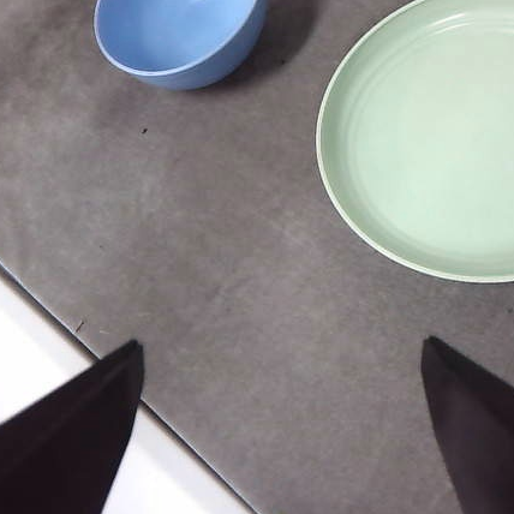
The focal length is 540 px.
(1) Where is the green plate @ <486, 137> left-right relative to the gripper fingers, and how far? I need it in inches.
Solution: Right 5.1 inches
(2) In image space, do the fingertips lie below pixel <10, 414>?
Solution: No
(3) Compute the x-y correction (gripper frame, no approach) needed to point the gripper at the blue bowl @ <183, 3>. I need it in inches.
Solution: Left 3.3 inches; up 3.2 inches
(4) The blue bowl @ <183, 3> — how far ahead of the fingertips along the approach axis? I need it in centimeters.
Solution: 39.3 centimeters
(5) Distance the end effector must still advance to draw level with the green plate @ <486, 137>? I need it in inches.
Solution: 9.4 inches
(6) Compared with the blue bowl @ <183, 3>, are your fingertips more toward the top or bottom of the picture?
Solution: Bottom
